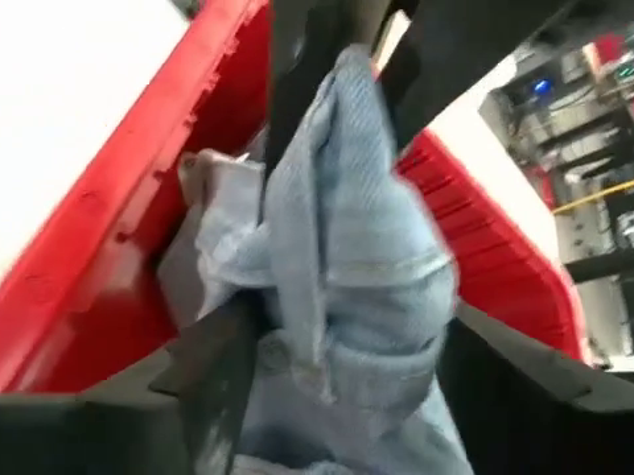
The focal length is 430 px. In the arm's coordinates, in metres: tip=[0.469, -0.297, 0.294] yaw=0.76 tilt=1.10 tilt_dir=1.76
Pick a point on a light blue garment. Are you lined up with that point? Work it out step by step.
Light blue garment: at (334, 251)
Spot straight below the gripper: (6, 404)
Offset right in the picture ≈ -0.023 m (measured in the arm's xy plane; from this camera angle, the point appears right of the landing spot)
Offset up in the picture ≈ 0.004 m
Picture right, in the arm's axes = (cos(yaw), sin(yaw)) = (cos(0.76), sin(0.76)) = (0.725, 0.689)
Picture up, in the arm's axes = (-sin(yaw), cos(yaw)) = (-0.689, 0.725)
Move = offset right * picture right + offset up * picture up = -0.023 * (0.725, 0.689) + 0.004 * (-0.689, 0.725) = (-0.019, -0.013) m
Goal = tip + move = (0.469, -0.297) + (-0.019, -0.013) = (0.450, -0.310) m
Length of the move = sqrt((-0.019)^2 + (-0.013)^2) = 0.023 m
Lined up (within 0.02 m)? 0.023 >= 0.02, so no
